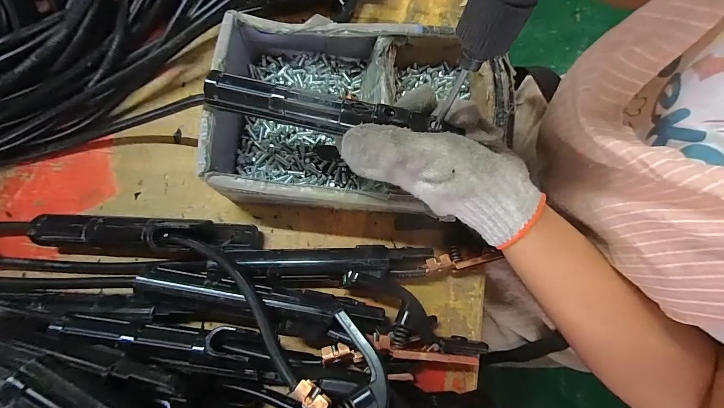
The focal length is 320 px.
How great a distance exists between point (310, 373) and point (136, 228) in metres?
0.198

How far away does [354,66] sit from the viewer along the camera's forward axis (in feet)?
1.111

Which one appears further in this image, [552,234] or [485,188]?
[552,234]

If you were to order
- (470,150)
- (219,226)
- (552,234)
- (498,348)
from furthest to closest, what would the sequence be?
(498,348) → (219,226) → (552,234) → (470,150)

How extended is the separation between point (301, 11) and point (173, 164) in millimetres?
221

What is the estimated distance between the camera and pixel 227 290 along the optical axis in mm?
247

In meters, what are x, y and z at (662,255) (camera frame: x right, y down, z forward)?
(0.169, 0.029, 0.178)

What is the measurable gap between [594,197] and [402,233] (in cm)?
15.1

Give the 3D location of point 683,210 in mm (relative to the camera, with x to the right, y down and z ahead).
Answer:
(164, 3, 161)

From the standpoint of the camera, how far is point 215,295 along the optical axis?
9.57 inches

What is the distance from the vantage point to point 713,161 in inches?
6.88

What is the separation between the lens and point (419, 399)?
0.769ft

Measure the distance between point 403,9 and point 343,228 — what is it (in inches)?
10.50

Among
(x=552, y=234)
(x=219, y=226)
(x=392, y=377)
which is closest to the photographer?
(x=552, y=234)

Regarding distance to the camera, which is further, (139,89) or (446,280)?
(139,89)

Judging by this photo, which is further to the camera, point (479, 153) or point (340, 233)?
point (340, 233)

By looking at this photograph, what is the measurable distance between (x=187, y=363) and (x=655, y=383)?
0.333 meters

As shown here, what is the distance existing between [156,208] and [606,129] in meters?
0.369

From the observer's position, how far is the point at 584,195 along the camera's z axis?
0.732 feet

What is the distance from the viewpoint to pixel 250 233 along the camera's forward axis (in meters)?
0.290

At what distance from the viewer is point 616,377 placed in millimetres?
231

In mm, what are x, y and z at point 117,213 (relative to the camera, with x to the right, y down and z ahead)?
(-238, 10, 306)

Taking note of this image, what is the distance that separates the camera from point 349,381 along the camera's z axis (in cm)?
20.2
